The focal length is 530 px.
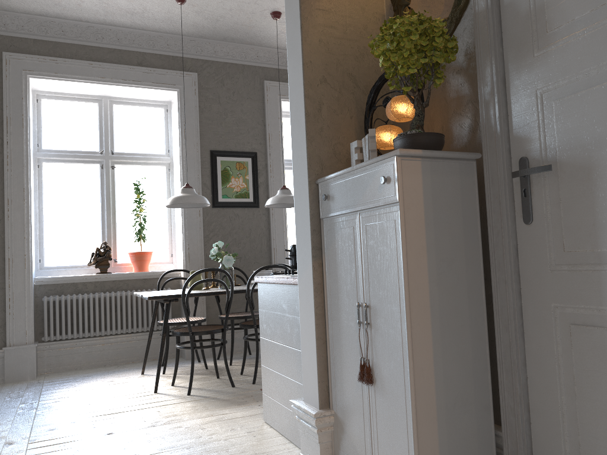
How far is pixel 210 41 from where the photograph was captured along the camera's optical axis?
217 inches

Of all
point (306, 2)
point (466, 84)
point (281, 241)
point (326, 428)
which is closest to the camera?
point (466, 84)

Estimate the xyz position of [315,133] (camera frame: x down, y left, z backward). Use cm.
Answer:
(-42, 5, -236)

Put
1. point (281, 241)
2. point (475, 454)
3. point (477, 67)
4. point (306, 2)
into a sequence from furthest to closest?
point (281, 241) → point (306, 2) → point (477, 67) → point (475, 454)

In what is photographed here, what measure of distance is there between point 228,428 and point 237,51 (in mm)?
4155

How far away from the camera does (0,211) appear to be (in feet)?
15.4

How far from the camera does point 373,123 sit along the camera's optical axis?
8.20 ft

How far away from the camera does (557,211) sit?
5.48 ft

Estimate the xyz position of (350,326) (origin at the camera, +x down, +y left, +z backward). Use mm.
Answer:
(396, -97, -2094)

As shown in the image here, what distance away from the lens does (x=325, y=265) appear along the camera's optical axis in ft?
7.50

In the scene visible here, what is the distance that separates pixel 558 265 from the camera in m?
1.67

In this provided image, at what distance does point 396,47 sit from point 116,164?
4362 millimetres

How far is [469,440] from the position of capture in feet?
5.90

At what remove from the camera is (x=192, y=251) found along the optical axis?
17.7ft

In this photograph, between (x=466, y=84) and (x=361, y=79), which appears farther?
(x=361, y=79)

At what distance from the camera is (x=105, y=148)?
18.0 ft

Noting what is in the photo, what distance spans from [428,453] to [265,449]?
1.17 meters

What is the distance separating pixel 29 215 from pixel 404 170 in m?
4.23

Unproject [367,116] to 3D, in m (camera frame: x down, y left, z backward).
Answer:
(-0.51, -0.19, -2.39)

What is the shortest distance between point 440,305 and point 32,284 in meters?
4.28

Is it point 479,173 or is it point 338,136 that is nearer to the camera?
point 479,173

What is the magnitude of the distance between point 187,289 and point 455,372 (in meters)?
3.45

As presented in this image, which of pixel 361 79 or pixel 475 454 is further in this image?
pixel 361 79
